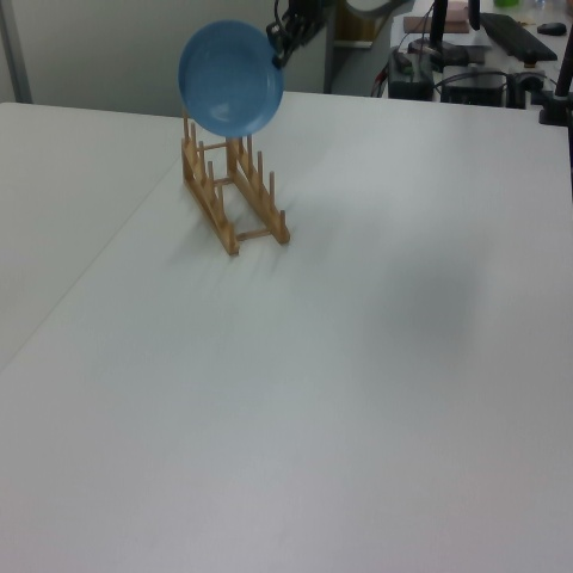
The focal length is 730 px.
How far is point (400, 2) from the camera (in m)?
0.98
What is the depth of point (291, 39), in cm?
122.8
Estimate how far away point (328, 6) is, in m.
1.16
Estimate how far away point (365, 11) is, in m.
1.00
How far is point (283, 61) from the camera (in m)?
1.28
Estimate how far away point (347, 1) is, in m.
1.01
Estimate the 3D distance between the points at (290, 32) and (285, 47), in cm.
3.8
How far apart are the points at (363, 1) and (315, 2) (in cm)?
16.8
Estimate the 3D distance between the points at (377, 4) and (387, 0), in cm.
1.3
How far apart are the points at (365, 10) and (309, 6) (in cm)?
17.1
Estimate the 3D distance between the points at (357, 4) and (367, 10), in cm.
1.6
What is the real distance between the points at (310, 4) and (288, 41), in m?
0.10
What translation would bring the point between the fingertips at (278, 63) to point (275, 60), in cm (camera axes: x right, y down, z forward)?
-0.8, -0.1, -1.7
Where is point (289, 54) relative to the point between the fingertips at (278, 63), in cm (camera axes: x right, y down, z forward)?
1.6, -0.8, -2.7
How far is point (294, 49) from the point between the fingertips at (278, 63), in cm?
4.5
